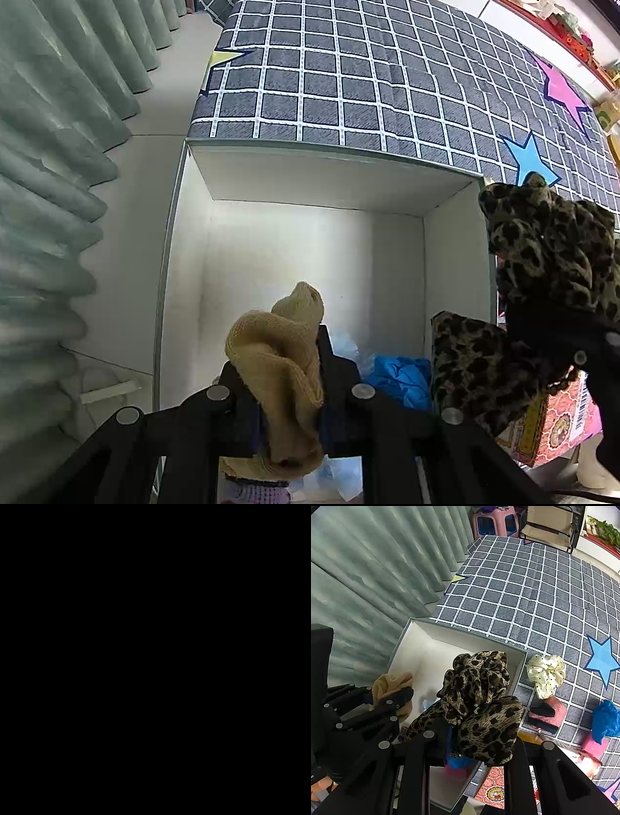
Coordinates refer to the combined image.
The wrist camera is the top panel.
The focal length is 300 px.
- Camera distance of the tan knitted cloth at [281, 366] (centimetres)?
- Around 7.9 centimetres.
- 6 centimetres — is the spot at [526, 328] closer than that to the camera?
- Nope.
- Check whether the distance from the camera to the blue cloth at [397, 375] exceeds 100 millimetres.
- Yep.
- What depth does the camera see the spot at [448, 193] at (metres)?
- Around 0.214 metres.
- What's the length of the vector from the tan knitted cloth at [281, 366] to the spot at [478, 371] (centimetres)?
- Around 6.8 centimetres.
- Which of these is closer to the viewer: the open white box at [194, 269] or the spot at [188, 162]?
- The spot at [188, 162].
